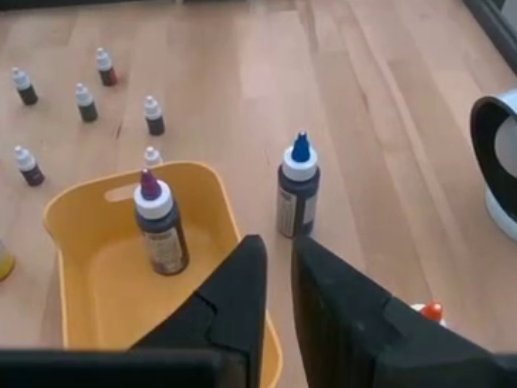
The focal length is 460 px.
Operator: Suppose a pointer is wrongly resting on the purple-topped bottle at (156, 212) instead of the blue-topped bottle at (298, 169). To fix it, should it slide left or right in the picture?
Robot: right
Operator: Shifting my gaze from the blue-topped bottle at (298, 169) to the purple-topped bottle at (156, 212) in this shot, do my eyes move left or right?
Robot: left
